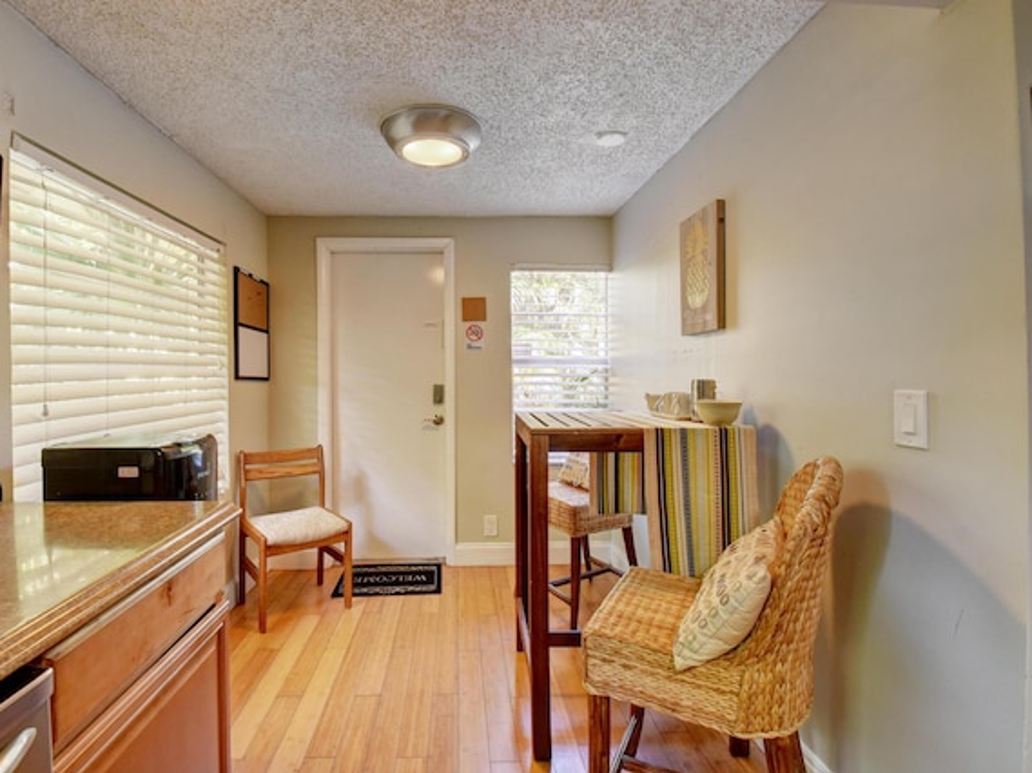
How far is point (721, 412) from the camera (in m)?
1.496
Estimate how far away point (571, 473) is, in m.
2.498
